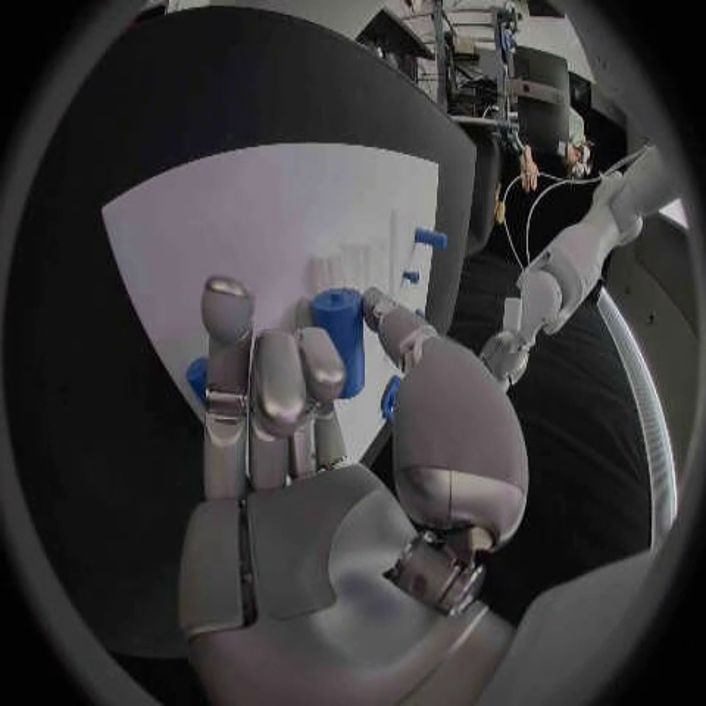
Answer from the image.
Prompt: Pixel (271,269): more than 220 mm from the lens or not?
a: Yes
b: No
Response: b: No

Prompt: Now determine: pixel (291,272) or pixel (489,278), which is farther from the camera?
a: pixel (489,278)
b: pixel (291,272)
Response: a: pixel (489,278)

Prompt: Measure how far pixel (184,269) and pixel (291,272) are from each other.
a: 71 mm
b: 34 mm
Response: a: 71 mm

